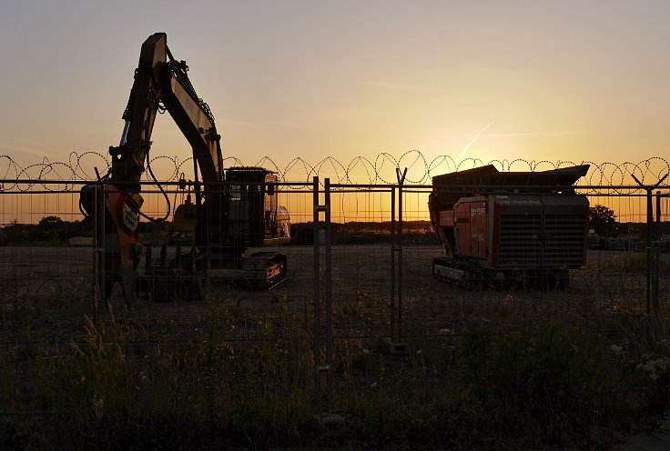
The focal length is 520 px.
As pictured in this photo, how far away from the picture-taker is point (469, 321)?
9.54 meters

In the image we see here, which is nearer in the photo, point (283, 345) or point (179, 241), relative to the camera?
point (283, 345)

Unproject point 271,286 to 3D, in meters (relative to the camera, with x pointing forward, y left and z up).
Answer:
(14.55, 1.78, -1.73)

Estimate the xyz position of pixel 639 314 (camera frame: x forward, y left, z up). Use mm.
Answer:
(8492, -5015, -1462)

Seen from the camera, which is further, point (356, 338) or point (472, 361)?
point (356, 338)

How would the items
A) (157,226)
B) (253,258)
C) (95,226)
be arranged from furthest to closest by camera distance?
(253,258) > (157,226) > (95,226)

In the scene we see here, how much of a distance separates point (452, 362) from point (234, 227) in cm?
817

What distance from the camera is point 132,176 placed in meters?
9.62

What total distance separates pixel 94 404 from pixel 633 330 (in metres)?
7.11

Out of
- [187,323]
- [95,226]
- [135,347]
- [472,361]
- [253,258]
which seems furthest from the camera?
[253,258]

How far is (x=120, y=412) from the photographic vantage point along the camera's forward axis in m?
4.48

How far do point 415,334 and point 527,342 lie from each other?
2.86m

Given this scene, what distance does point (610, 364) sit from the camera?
6484 millimetres

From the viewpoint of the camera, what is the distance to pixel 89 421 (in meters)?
4.38

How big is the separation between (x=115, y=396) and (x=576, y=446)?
406cm

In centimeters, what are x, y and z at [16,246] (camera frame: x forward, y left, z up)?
(870, 537, -36)

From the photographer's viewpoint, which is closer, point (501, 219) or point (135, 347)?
point (135, 347)

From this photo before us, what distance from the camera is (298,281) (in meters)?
17.1

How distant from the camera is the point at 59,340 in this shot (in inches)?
329

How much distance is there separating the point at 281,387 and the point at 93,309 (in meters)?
2.59

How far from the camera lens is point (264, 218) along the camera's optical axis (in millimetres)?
14367

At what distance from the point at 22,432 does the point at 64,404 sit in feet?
1.54

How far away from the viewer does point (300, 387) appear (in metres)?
5.20
